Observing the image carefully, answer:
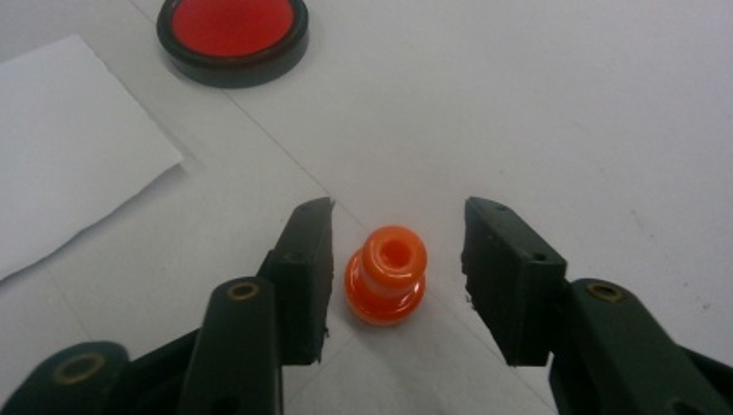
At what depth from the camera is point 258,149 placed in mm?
157

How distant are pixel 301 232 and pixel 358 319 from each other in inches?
2.23

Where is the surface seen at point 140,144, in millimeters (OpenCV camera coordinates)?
(-93, -26, 154)

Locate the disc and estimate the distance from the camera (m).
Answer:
[232, 30], 0.172 m

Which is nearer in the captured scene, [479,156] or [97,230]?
[97,230]

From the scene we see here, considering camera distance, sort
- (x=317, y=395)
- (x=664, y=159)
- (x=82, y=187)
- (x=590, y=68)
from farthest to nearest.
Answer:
1. (x=590, y=68)
2. (x=664, y=159)
3. (x=82, y=187)
4. (x=317, y=395)

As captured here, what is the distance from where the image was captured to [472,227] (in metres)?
0.093

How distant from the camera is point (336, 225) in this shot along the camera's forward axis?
0.469 feet

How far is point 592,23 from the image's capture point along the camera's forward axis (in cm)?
20.8

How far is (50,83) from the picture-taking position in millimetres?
166

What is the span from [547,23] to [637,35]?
1.98 inches

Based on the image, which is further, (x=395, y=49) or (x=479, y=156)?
(x=395, y=49)

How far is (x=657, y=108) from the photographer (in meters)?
0.182

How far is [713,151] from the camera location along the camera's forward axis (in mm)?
172

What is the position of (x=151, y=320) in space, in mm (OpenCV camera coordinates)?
(-71, 38, 123)

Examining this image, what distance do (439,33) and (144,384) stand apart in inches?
7.74

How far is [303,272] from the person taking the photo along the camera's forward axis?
0.071 m

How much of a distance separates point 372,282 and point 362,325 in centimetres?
3.2
